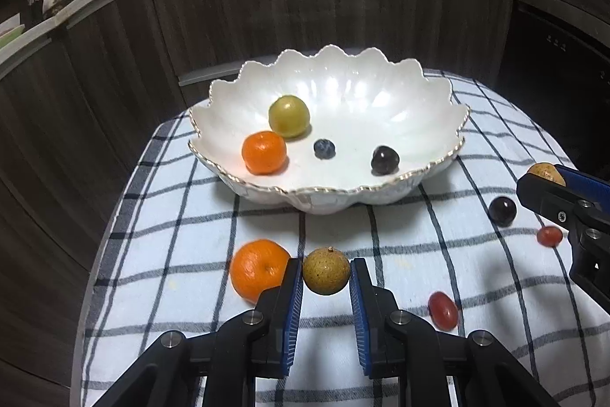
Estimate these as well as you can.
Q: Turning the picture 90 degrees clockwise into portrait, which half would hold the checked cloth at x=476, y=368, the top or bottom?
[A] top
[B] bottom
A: [B]
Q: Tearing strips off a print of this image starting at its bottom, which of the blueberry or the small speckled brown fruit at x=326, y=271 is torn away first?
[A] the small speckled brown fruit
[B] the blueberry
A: [A]
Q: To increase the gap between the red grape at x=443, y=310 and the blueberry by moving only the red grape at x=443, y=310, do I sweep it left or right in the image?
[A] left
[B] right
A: [B]
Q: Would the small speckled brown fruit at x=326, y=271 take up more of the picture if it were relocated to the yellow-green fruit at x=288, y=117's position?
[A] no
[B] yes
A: [A]
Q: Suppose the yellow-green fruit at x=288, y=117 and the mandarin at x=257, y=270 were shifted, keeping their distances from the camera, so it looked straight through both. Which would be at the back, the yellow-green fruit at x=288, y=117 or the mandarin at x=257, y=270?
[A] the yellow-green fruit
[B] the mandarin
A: [A]
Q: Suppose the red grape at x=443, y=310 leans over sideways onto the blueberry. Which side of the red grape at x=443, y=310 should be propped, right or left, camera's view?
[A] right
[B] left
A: [B]
